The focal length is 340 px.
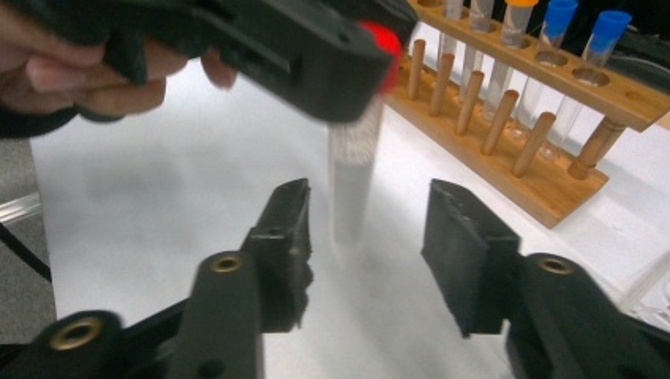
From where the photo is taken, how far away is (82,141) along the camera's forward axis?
320mm

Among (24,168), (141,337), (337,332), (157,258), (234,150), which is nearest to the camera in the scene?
(141,337)

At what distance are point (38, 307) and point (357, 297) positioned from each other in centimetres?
106.9

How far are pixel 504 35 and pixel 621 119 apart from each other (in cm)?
9.8

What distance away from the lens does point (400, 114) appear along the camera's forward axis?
33.9cm

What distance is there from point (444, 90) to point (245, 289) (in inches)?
10.76

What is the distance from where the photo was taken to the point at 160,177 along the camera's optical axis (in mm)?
290

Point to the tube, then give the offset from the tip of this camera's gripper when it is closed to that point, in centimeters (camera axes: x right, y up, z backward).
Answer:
(353, 193), offset (-0.2, 0.5, -1.0)

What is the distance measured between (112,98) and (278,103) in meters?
0.220

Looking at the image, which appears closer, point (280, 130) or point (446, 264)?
point (446, 264)

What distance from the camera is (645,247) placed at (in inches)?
9.52

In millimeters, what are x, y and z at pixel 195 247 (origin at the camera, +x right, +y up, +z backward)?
(-100, -42, -246)

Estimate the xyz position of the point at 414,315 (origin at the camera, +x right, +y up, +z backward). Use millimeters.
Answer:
(50, -78, -213)

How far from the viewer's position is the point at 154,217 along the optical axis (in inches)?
10.35

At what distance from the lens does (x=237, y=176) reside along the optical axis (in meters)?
0.290

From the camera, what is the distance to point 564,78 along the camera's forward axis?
0.228 meters

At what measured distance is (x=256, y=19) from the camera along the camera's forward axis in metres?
0.079

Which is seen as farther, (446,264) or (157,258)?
(157,258)
